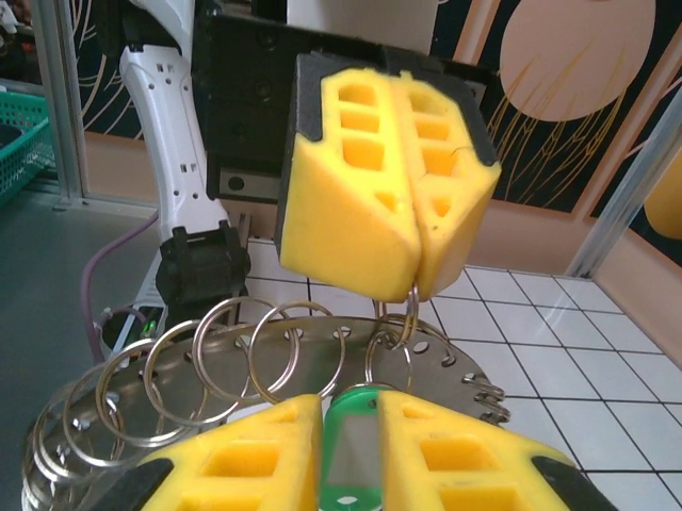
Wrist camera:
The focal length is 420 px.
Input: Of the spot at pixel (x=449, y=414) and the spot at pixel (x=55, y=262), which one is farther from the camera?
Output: The spot at pixel (x=55, y=262)
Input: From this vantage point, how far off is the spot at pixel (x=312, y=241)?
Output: 9.6 cm
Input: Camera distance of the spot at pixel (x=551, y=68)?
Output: 69.2 cm
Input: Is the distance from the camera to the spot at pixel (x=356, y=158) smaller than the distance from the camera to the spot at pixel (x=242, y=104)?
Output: Yes
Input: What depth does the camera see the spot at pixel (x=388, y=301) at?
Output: 8.9 cm
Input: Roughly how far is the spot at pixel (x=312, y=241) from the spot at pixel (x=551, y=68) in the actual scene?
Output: 76.2 cm
